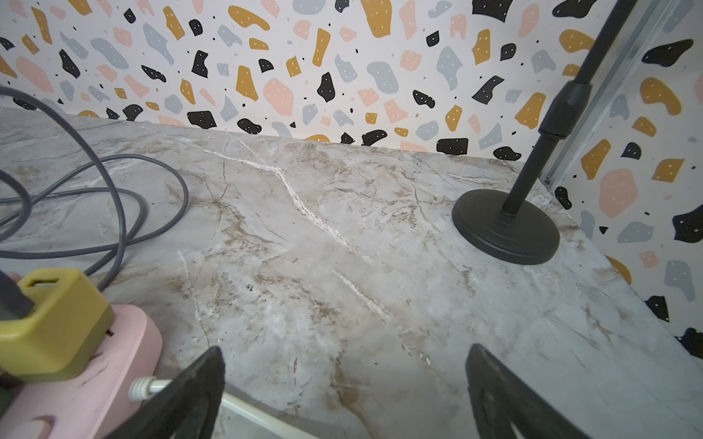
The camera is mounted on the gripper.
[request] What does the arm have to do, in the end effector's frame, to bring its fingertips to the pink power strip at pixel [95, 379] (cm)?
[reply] 14.2 to the left, then 5.1 down, then 2.3 forward
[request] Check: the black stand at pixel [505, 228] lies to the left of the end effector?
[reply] No.
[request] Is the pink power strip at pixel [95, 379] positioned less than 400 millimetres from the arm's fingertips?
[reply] Yes.
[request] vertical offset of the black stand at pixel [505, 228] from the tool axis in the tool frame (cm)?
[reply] 4.3 down
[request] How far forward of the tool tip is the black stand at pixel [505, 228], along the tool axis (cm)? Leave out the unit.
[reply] 17.8
